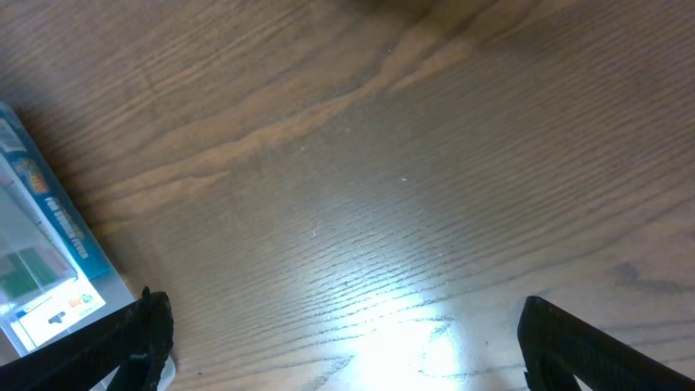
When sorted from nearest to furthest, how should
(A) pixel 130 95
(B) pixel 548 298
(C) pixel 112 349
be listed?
(C) pixel 112 349, (B) pixel 548 298, (A) pixel 130 95

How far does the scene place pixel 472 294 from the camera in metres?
0.271

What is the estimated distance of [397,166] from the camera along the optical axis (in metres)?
0.263

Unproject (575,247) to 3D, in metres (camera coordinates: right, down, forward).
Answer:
(0.167, 0.038, 0.253)

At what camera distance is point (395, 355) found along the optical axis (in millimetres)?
290

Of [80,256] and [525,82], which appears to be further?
[80,256]

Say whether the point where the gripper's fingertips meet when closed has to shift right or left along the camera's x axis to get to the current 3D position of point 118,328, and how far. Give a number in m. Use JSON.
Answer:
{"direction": "left", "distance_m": 0.048}

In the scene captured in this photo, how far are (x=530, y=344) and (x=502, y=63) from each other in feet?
0.674

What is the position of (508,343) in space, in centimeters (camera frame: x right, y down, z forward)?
(12.9, 11.7, 27.3)

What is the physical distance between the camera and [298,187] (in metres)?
0.278

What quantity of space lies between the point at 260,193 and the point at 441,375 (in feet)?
0.686

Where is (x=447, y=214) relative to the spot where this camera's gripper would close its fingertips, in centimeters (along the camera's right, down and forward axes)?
(7.8, -2.0, 16.8)

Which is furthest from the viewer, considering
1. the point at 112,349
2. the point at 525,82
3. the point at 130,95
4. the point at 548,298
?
the point at 130,95

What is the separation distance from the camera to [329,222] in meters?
0.279

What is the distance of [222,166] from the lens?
284mm

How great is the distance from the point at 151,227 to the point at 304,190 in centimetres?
14.3

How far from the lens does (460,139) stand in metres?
0.252

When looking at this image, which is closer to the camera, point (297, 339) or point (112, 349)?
point (112, 349)

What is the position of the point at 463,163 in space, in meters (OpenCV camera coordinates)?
(0.086, -0.022, 0.255)

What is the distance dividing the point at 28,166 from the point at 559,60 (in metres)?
0.407

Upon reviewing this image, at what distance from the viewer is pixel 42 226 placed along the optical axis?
27.5 centimetres

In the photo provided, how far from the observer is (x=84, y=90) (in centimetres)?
29.2

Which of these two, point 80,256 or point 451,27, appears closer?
point 451,27

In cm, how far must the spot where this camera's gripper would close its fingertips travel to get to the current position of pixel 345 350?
22.3

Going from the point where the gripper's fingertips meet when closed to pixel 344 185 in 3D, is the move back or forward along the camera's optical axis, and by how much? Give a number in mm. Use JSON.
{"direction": "forward", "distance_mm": 177}

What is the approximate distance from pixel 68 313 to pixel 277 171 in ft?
0.690

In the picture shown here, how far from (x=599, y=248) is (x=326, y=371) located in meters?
0.236
